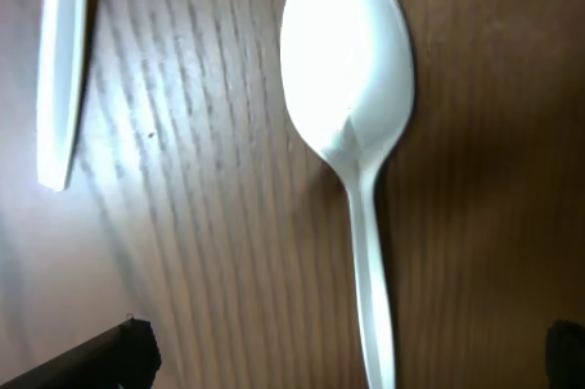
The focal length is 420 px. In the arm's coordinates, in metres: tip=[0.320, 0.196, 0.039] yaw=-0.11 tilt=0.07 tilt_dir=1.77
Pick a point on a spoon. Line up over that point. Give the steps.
Spoon: at (346, 57)
Where the gripper would land: (346, 239)
Gap right in the picture ≈ -0.002 m
Gap up in the picture ≈ 0.059 m
Picture right, in the arm's axes = (cos(yaw), sin(yaw)) = (cos(-0.11), sin(-0.11)) = (0.994, -0.110)
Picture up, in the arm's axes = (-sin(yaw), cos(yaw)) = (0.110, 0.994)
Move = gap right · picture right + gap up · picture up = -0.002 · (0.994, -0.110) + 0.059 · (0.110, 0.994) = (0.005, 0.059) m
New position = tip + move = (0.320, 0.196) + (0.005, 0.059) = (0.325, 0.255) m
Length of the move = √(0.005² + 0.059²) = 0.059 m
Lined up before moving (within 0.02 m)? 0.059 ≥ 0.02, so no
